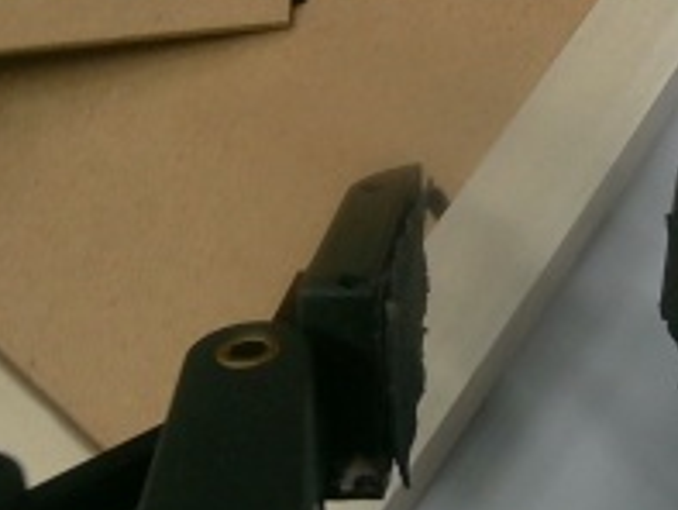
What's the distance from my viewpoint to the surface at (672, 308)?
approximately 9.3 centimetres
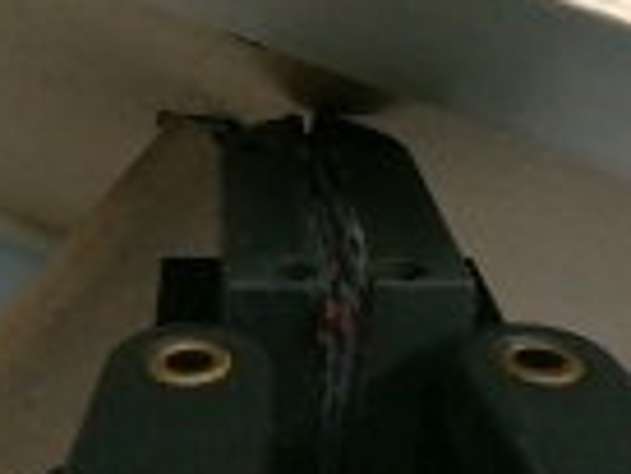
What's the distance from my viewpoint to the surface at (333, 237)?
approximately 8.9 centimetres
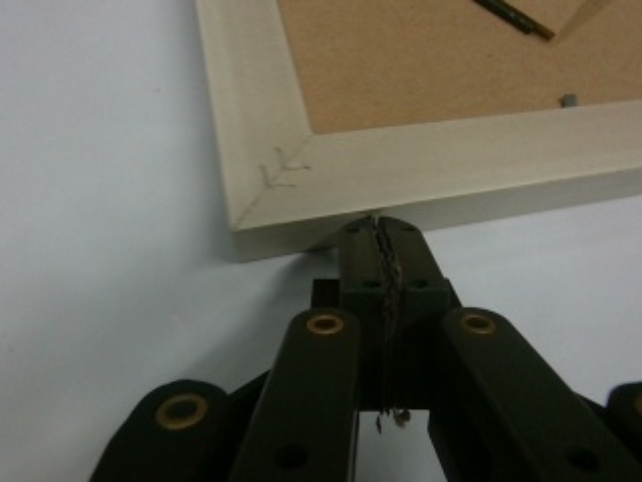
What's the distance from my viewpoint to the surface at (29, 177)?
approximately 13.5 centimetres
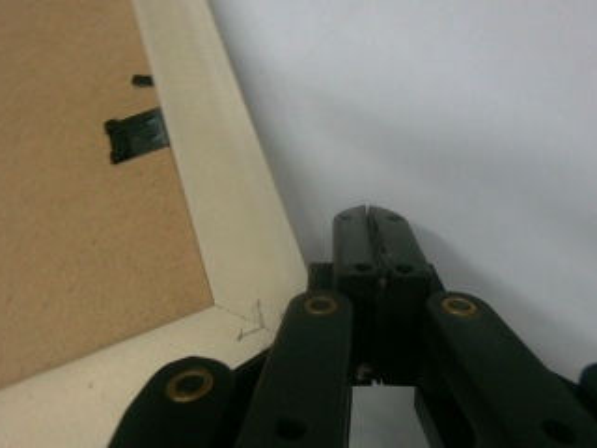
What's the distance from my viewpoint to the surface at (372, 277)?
approximately 7.8 centimetres
